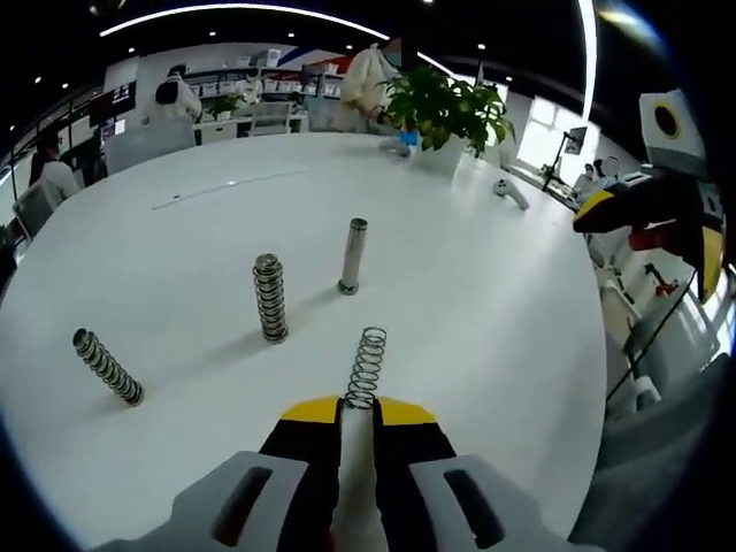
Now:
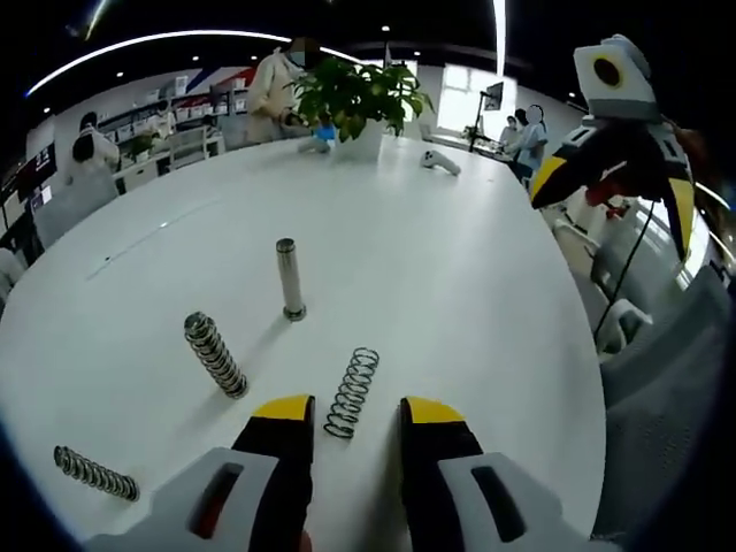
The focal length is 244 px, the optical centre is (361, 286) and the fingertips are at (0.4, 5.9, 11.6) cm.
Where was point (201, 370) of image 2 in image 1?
[252, 306]
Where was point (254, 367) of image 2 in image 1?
[298, 321]
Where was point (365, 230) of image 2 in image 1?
[427, 236]
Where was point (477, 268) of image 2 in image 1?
[520, 299]
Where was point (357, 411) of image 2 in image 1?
[372, 387]
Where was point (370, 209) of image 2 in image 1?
[437, 219]
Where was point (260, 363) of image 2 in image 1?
[305, 320]
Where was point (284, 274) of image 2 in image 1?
[350, 250]
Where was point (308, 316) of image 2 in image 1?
[359, 294]
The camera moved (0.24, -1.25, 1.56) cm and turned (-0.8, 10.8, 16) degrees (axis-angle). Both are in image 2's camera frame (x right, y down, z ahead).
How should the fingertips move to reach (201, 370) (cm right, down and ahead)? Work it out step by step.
In image 1: (252, 306)
Lens distortion: too large to triangulate
Depth ≈ 12.3 cm
Right of the camera ≈ -10.1 cm
Down from the camera ≈ 5.3 cm
From the fingertips = (right, down, depth) - fingertips = (-10.1, 5.3, 12.3) - (0.4, 5.9, 11.6) = (-10.5, -0.6, 0.7) cm
Would closing now pinch that exact spot? no
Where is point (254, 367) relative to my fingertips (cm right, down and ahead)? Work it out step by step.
In image 1: (298, 321)
Lens distortion: too large to triangulate
Depth ≈ 13.2 cm
Right of the camera ≈ -6.5 cm
Down from the camera ≈ 4.9 cm
From the fingertips = (right, down, depth) - fingertips = (-6.5, 4.9, 13.2) - (0.4, 5.9, 11.6) = (-6.9, -1.0, 1.6) cm
Would closing now pinch that exact spot? no
